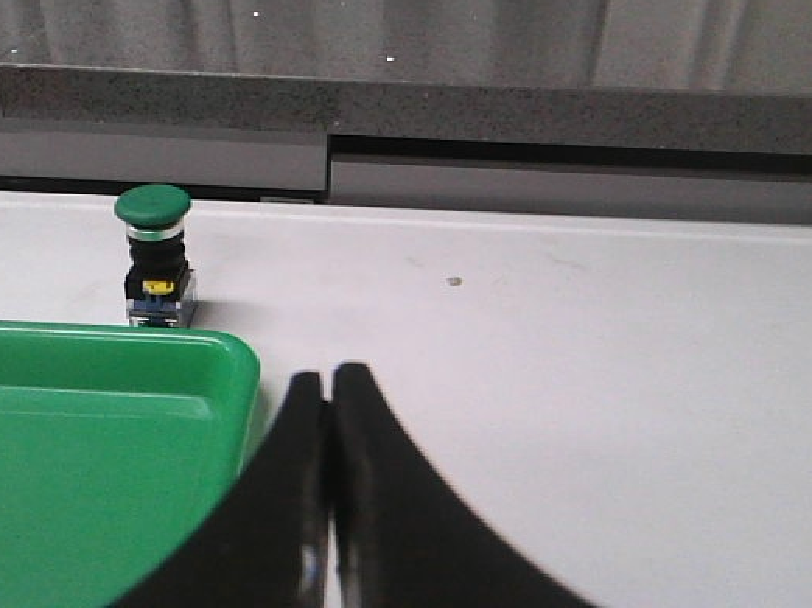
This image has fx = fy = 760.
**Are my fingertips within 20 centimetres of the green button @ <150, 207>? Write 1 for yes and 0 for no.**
0

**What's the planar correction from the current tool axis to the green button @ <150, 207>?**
left by 9.2 centimetres; down by 6.0 centimetres

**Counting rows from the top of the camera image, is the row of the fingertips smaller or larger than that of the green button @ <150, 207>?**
larger

